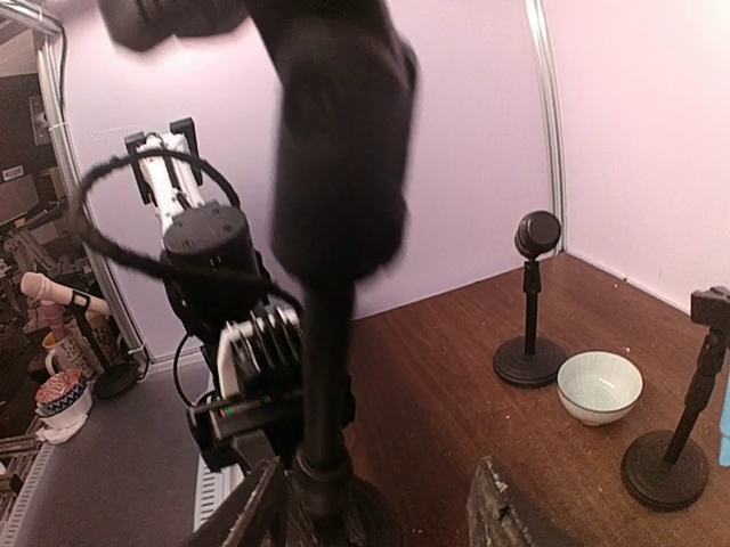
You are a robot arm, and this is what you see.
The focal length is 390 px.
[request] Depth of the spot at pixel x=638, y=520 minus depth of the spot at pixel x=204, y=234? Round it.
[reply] Roughly 5 cm.
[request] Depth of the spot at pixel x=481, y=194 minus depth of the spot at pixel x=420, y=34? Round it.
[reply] Roughly 15 cm.
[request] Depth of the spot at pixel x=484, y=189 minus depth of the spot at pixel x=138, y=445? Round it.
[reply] Roughly 31 cm.
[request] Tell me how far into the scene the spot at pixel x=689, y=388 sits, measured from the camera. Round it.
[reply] Around 26 cm.
